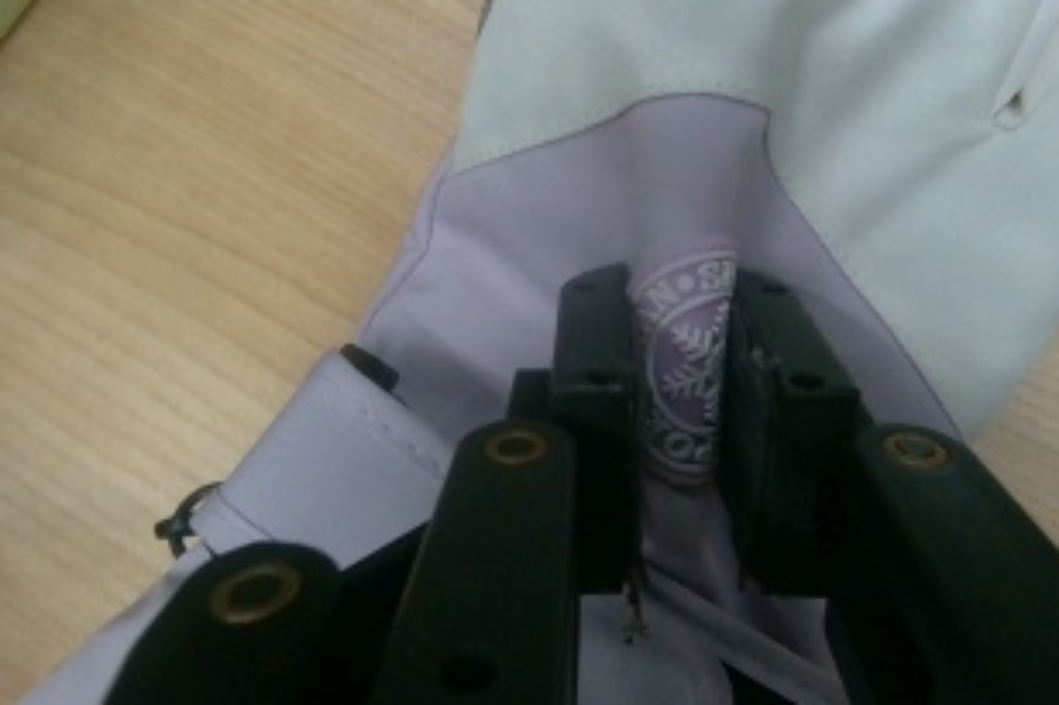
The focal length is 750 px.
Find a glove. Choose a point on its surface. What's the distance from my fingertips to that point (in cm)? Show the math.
Where the fingertips would meet: pixel (656, 342), depth ~ 11.2 cm
Glove: pixel (844, 87), depth ~ 10.4 cm
Ahead = object depth - fingertip depth = 10.4 - 11.2 = -0.8 cm
Right of the fingertips ~ 2.6 cm
Down from the fingertips ~ -3.6 cm
Distance = sqrt(ahead**2 + right**2 + down**2) = sqrt((-0.8)**2 + 2.6**2 + (-3.6)**2) = 4.5 cm
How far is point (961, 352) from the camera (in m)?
0.118
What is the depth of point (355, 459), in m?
0.090
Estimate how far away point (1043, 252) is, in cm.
11.4
